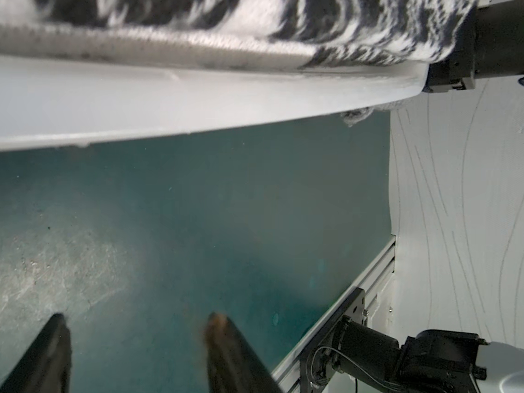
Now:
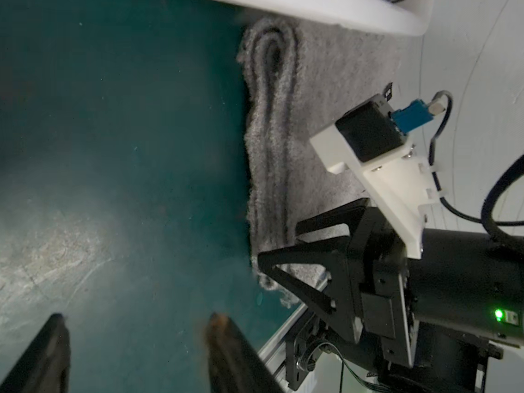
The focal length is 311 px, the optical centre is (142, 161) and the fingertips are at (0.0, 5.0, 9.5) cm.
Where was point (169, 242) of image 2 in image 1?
[196, 267]
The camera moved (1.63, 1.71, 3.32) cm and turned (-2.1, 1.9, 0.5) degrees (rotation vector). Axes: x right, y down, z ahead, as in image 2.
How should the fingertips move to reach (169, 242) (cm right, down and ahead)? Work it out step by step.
Match in image 1: (196, 267)
Lens distortion: small
With the camera's turn undone = (196, 267) rotated by (2.1, -1.9, -0.5) degrees = (186, 253)
Shift in x = 186 - 169 = 17 px
Pixels from centre = 186 - 142 = 44 px
Depth = (focal length * move right - pixels from centre * move ahead) / shift = (311 * 1.63 - 44 * 3.32) / 17 = (506.93 - 146.08) / 17 = 360.85 / 17 = 21.2 cm
Right of the camera ~ 1.8 cm
Down from the camera ~ 5.2 cm
From the fingertips = (right, down, depth) - fingertips = (1.8, 5.2, 21.2) - (0.0, 5.0, 9.5) = (1.8, 0.2, 11.7) cm
Between the fingers? no
